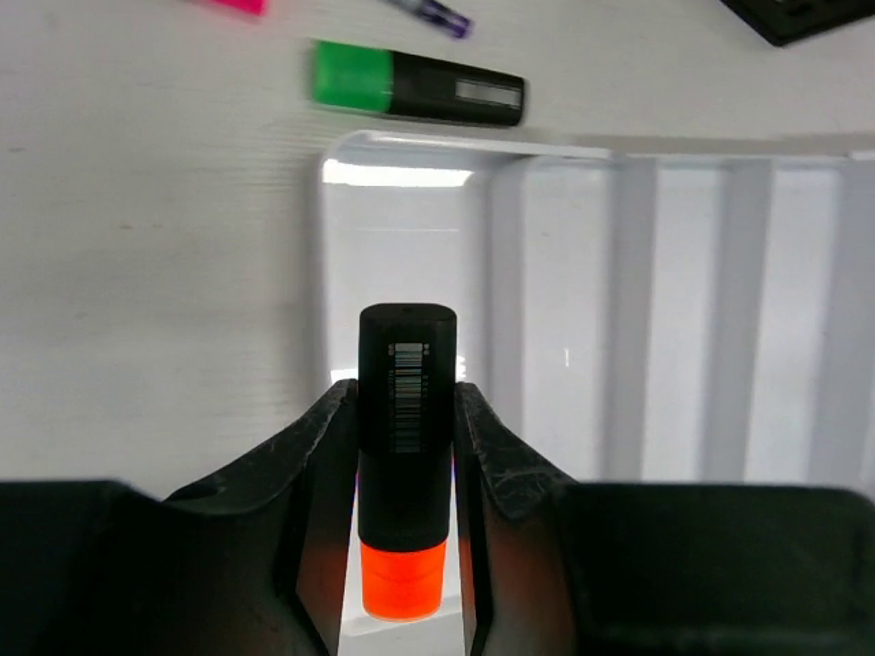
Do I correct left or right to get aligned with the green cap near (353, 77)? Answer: Left
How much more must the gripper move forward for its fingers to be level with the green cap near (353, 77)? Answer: 15.4 cm
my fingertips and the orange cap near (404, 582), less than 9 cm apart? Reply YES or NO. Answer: YES
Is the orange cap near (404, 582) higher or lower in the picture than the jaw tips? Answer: Lower
